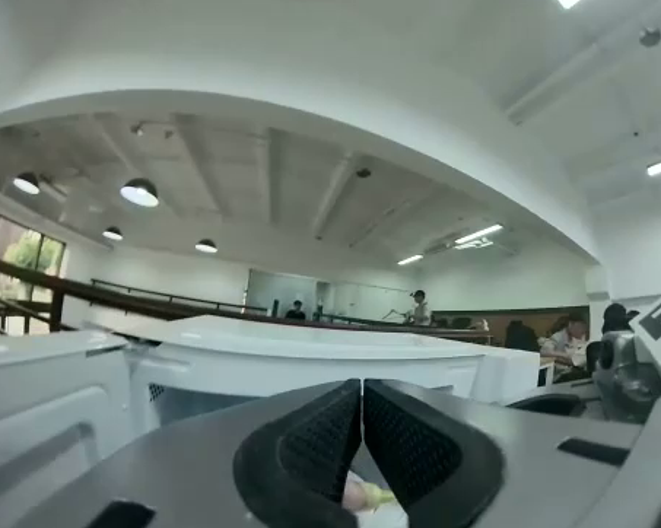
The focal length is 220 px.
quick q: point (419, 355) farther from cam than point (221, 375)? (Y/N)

Y

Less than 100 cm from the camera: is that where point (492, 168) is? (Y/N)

N

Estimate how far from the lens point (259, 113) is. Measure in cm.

roughly 119.6 cm

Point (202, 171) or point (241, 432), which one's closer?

point (241, 432)

